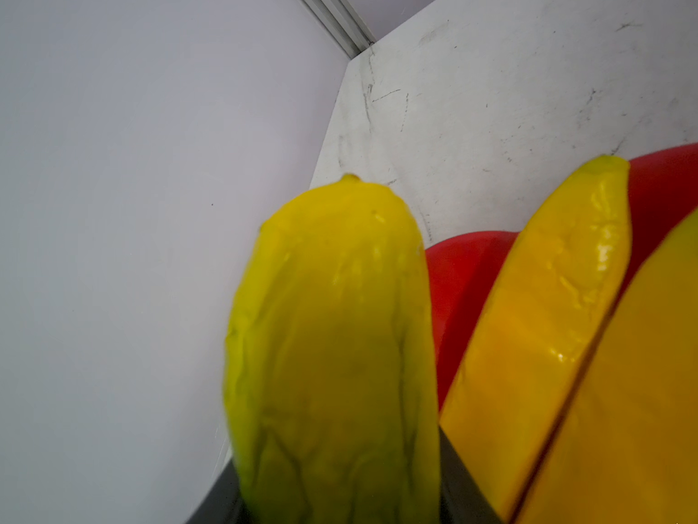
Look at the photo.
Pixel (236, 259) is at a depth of 0.318 m.
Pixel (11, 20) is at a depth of 0.211 m.
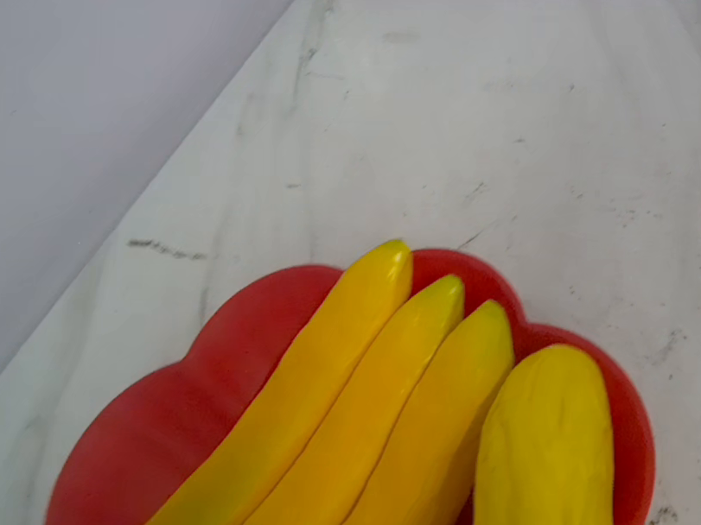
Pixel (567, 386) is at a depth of 0.188 m.
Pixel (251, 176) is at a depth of 0.445 m.
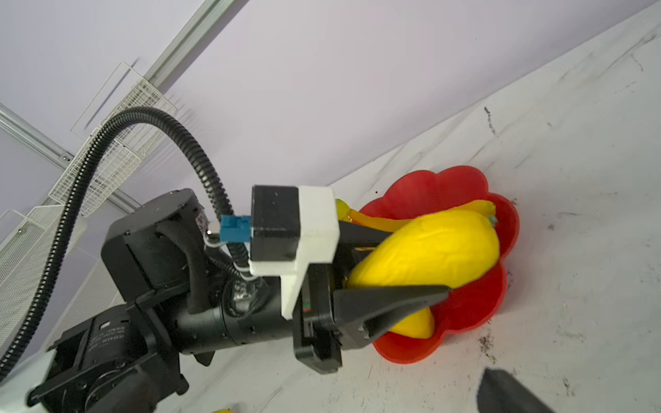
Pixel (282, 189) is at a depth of 0.186 m.
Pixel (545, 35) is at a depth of 0.541 m.
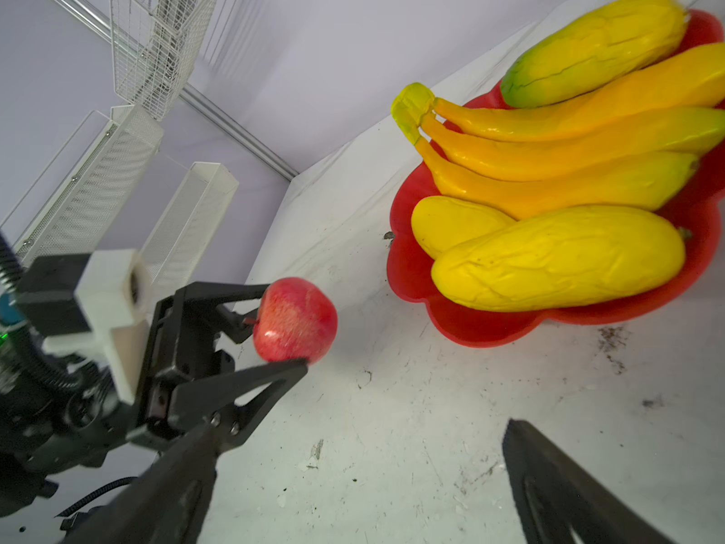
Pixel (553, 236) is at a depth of 0.156 m.
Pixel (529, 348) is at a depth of 0.221 m.
